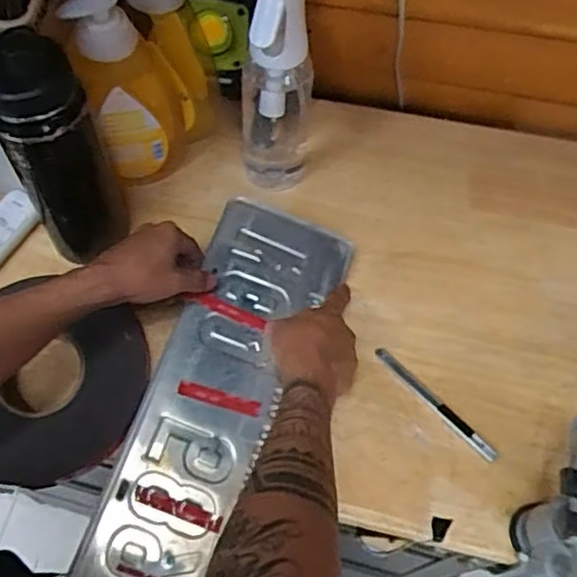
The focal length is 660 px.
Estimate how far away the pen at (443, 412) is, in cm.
59.5
